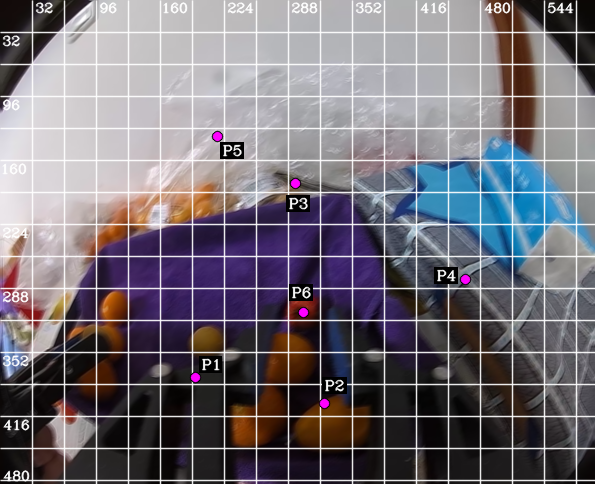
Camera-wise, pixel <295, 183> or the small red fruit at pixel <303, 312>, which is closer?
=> the small red fruit at pixel <303, 312>
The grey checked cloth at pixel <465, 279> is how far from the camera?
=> 99 mm
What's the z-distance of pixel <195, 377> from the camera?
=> 67 mm
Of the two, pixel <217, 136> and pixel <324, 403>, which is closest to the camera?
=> pixel <324, 403>
